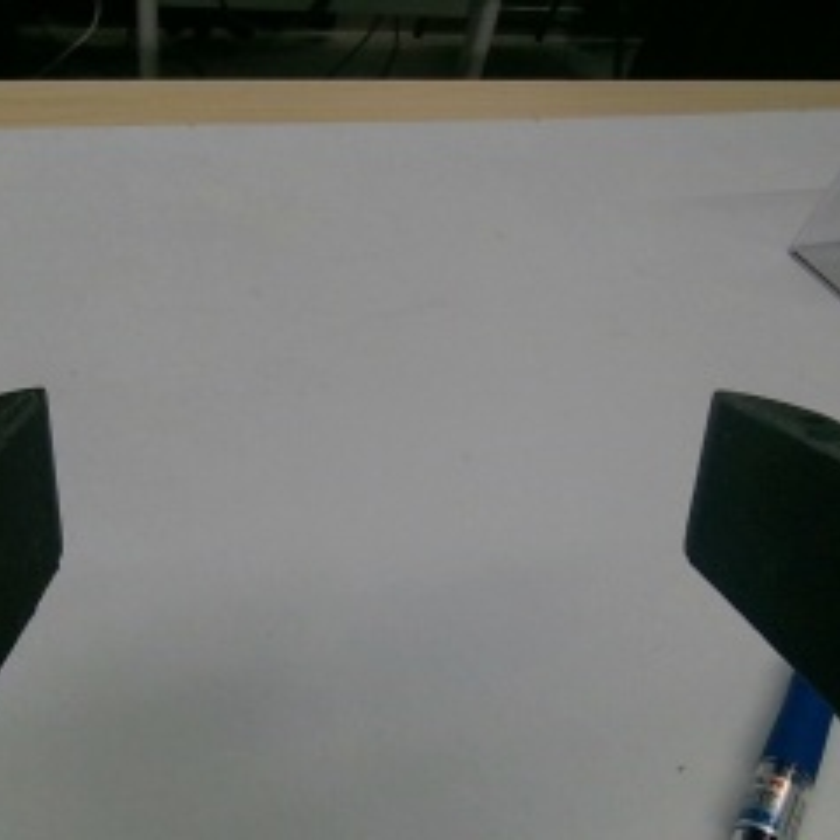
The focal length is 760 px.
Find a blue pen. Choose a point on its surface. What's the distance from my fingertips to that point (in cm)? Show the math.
Where the fingertips would meet: pixel (390, 470), depth ~ 11.4 cm
Blue pen: pixel (785, 771), depth ~ 18.2 cm
Ahead = object depth - fingertip depth = 18.2 - 11.4 = 6.8 cm
Right of the fingertips ~ 10.1 cm
Down from the fingertips ~ 7.7 cm
Distance = sqrt(ahead**2 + right**2 + down**2) = sqrt(6.8**2 + 10.1**2 + 7.7**2) = 14.4 cm
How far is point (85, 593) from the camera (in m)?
0.201
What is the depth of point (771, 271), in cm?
36.0
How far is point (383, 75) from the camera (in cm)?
195.6
